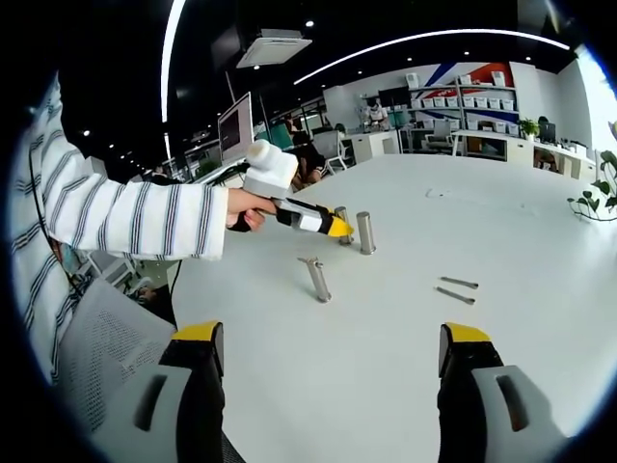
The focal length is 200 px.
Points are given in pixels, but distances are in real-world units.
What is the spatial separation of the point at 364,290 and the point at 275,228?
308mm

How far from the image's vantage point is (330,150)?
2.457m

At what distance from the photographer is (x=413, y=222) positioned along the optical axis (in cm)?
36.2

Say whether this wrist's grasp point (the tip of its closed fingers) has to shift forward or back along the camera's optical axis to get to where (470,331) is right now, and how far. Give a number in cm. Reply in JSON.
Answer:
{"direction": "back", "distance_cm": 4.8}

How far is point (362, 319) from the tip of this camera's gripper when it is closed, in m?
0.099

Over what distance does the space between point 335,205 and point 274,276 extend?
0.272 m

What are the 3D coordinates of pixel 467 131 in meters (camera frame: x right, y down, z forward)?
(2.350, -1.684, 2.365)

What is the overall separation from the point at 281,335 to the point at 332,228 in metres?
0.165

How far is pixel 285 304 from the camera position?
25.8 cm

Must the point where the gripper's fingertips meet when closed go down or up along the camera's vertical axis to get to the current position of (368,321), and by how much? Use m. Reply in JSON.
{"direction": "down", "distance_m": 0.031}

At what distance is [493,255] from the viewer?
224 millimetres

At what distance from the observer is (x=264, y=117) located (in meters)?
1.684

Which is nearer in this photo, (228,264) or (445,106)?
(228,264)

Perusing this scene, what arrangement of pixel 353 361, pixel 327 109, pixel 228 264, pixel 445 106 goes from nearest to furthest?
pixel 353 361 → pixel 228 264 → pixel 445 106 → pixel 327 109

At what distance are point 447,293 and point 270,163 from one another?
0.890 feet

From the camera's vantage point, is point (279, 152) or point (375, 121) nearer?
point (279, 152)

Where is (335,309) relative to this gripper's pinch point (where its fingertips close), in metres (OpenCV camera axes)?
(0.012, 0.025, 0.108)

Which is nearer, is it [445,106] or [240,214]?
[240,214]

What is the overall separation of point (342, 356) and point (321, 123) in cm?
602.5

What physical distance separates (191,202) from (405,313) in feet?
0.959

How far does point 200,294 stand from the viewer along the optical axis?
31.5 cm

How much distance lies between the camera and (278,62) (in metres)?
2.729

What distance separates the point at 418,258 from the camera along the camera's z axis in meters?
0.273

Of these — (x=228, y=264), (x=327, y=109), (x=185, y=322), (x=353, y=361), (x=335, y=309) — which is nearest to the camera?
(x=353, y=361)

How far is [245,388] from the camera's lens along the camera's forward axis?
15.6 cm

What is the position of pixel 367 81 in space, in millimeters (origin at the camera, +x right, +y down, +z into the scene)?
(1300, -4337, 4451)

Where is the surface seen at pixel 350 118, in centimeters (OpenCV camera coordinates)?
(80.0, -325.4, 496.4)
